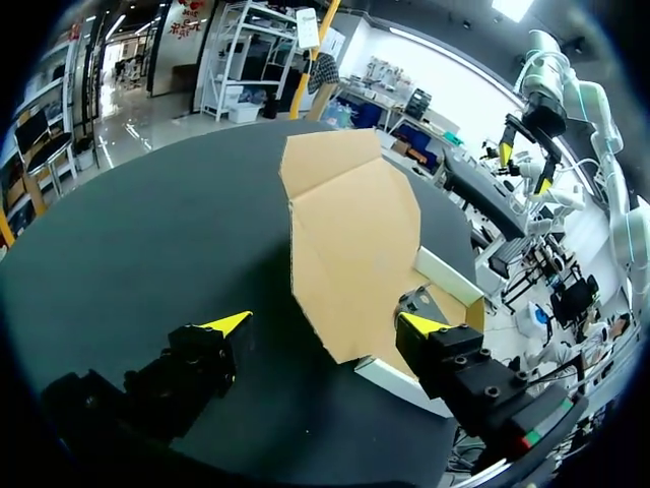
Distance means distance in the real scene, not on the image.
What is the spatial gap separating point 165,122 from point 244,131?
2.857 meters

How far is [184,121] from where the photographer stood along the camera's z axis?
6.995 feet

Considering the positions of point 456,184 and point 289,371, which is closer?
point 289,371

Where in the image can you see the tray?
(448, 278)

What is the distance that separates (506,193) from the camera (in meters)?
2.823

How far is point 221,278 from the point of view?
0.202 meters

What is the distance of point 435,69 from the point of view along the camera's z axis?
9.881ft

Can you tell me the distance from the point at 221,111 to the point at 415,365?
3233 mm

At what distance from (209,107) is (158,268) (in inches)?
128.15

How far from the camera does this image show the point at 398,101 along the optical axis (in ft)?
12.368

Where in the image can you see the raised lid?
[355, 254]

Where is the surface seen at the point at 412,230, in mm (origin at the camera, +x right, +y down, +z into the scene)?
(117, -11, 275)

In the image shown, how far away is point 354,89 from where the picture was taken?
3.685 metres

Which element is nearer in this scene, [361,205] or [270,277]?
[361,205]

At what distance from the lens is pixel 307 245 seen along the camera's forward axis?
5.01 inches

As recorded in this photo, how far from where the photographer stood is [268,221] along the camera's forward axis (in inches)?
11.09

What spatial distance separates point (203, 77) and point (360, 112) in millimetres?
3084

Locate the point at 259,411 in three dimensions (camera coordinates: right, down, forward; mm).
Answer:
(-55, 140, 126)
